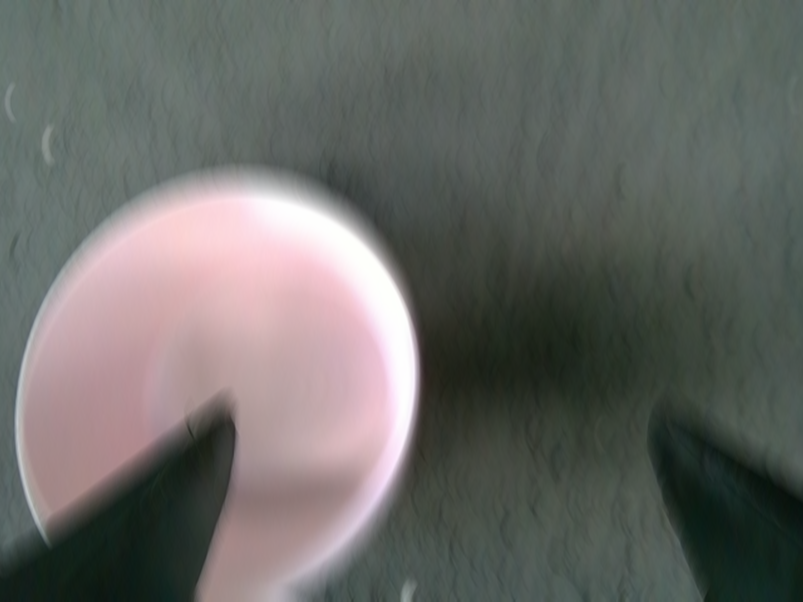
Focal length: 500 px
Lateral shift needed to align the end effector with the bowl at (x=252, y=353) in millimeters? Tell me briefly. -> For the bowl at (x=252, y=353): 63 millimetres to the left.
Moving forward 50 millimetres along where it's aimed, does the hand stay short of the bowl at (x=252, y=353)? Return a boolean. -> True
